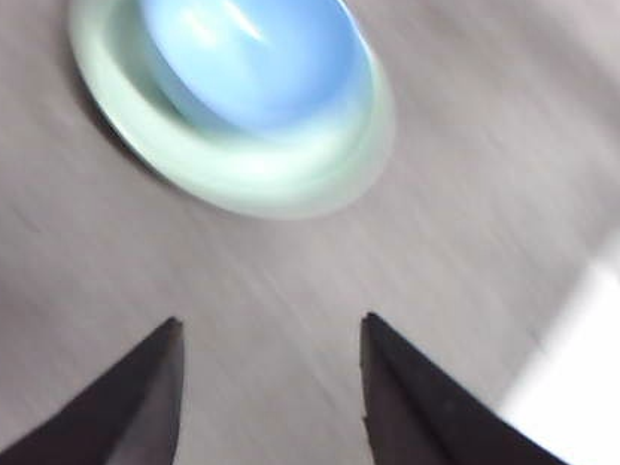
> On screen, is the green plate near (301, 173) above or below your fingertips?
above
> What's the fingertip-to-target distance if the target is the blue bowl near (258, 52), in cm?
approximately 34.7 cm
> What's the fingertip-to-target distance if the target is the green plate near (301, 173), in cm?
approximately 30.8 cm
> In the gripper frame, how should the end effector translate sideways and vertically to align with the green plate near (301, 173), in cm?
right: 1.6 cm, down: 7.9 cm
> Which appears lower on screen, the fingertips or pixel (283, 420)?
pixel (283, 420)
